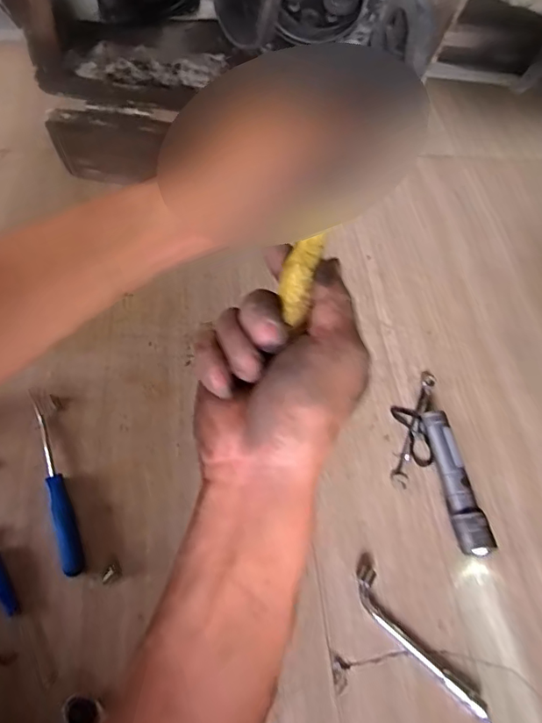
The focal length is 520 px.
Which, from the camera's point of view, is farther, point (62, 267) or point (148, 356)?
point (148, 356)

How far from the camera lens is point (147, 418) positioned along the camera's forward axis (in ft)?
2.076

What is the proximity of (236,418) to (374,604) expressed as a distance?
0.414 m

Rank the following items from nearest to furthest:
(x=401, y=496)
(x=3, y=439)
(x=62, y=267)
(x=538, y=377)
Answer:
1. (x=62, y=267)
2. (x=3, y=439)
3. (x=401, y=496)
4. (x=538, y=377)

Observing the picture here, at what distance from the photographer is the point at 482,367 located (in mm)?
772

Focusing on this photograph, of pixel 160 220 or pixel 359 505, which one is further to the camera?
pixel 359 505

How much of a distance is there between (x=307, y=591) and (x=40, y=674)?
272mm

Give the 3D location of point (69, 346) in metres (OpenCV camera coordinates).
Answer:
(-0.268, -0.023, 0.665)

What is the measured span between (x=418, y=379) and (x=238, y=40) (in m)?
0.520

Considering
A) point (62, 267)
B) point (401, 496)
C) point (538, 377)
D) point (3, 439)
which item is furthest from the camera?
point (538, 377)

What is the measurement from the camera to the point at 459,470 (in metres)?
0.660

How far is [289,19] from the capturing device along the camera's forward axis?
0.346m

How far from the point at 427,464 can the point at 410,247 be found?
337 mm

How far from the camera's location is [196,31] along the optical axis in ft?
1.193

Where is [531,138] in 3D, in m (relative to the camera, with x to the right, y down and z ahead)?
(0.444, -0.398, 0.937)

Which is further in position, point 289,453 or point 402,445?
point 402,445

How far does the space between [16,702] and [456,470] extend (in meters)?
0.494

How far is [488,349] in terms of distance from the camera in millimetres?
792

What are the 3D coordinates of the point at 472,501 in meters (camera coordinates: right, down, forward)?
(0.205, 0.137, 0.644)

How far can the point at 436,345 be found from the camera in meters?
0.772

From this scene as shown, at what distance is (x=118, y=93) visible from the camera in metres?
0.314

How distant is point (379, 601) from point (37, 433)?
1.337ft

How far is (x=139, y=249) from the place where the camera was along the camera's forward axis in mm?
273
